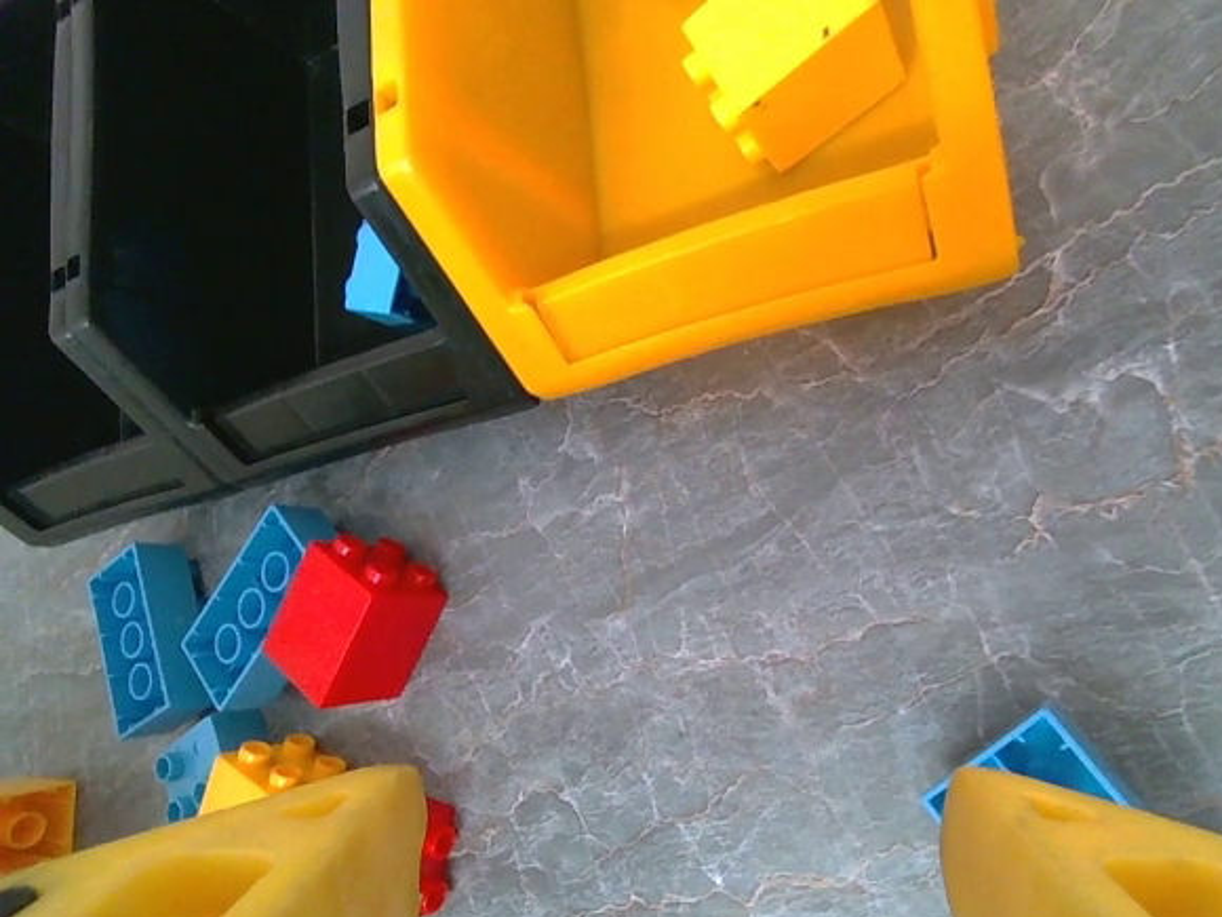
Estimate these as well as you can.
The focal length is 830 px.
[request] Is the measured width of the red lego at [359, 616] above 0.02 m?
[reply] yes
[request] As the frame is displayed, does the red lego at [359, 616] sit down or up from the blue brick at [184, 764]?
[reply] up
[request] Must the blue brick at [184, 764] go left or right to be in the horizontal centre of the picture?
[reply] right
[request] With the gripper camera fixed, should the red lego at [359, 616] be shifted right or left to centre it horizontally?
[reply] right
